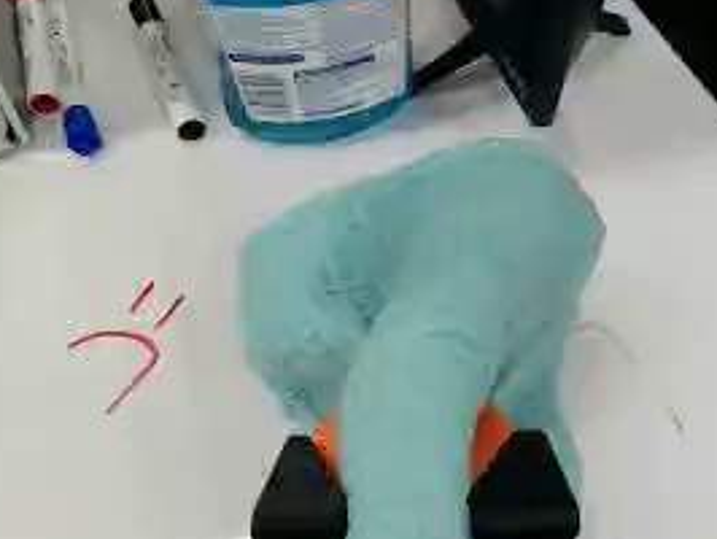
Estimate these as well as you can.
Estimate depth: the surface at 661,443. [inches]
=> approximately 11.4 in
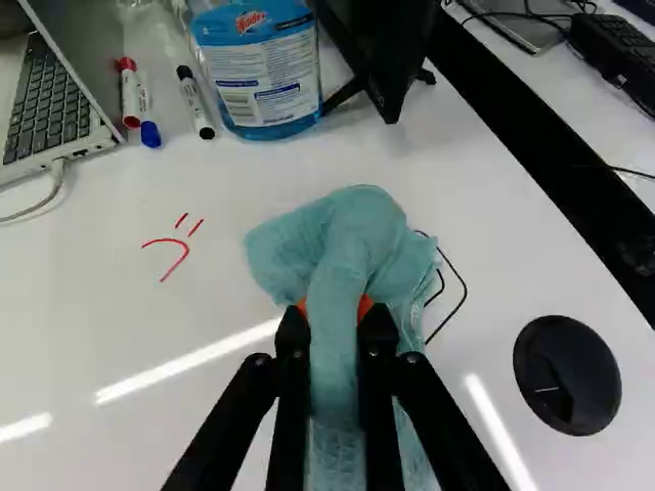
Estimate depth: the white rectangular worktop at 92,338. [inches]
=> approximately 8.1 in
